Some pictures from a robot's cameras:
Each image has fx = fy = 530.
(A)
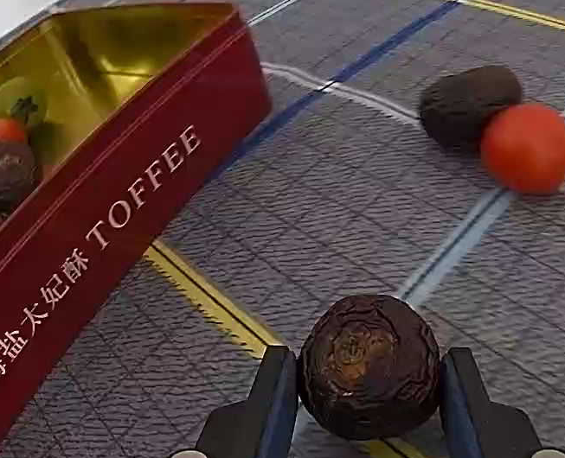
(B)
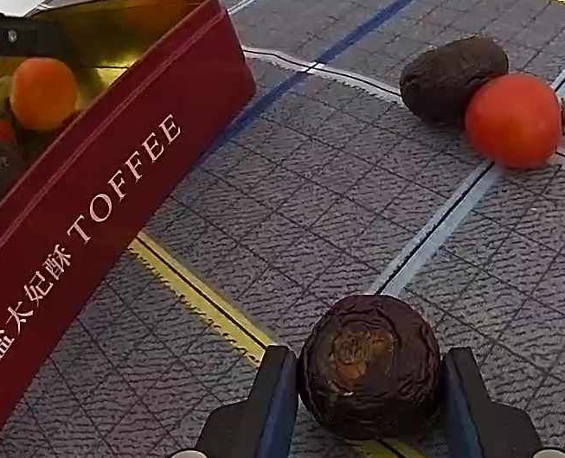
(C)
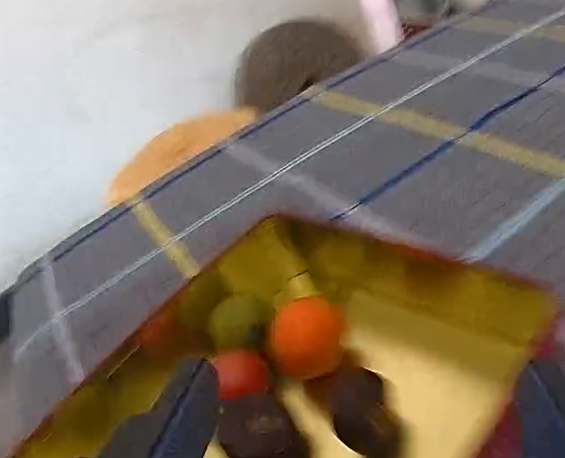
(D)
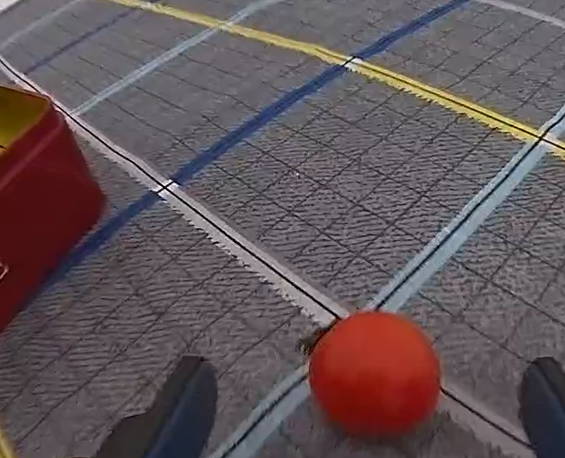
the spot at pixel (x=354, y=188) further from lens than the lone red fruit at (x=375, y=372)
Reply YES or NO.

YES

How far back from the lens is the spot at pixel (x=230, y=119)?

From the lens, the spot at pixel (x=230, y=119) is about 23.4 centimetres away.

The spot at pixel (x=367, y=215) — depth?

The picture puts the spot at pixel (x=367, y=215) at a depth of 18.0 centimetres.

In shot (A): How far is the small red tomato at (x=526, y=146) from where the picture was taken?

The camera is separated from the small red tomato at (x=526, y=146) by 15.1 centimetres.

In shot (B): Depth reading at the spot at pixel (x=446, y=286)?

From the lens, the spot at pixel (x=446, y=286) is about 14.1 centimetres away.

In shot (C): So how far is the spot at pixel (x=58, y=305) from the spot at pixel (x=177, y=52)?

The segment joining the spot at pixel (x=58, y=305) and the spot at pixel (x=177, y=52) has a length of 133.9 centimetres.

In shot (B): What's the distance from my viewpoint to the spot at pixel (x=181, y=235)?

Looking through the camera, the spot at pixel (x=181, y=235) is about 18.8 centimetres away.

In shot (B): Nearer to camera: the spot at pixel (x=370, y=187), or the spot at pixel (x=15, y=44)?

Checking the spot at pixel (x=370, y=187) against the spot at pixel (x=15, y=44), the one with less depth is the spot at pixel (x=370, y=187).

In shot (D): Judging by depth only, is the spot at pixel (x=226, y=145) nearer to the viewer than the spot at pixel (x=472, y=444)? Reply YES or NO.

NO

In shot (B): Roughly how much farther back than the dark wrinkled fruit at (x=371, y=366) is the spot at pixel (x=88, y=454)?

The depth of the spot at pixel (x=88, y=454) minus the depth of the dark wrinkled fruit at (x=371, y=366) comes out to 3.4 centimetres.

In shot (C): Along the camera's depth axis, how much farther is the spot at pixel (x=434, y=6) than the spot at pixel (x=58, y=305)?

Compared with the spot at pixel (x=58, y=305), the spot at pixel (x=434, y=6) is farther from the lens by 111.1 centimetres.

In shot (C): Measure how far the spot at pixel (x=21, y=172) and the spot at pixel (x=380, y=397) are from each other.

The real-world distance between the spot at pixel (x=21, y=172) and the spot at pixel (x=380, y=397) is approximately 160.5 centimetres.

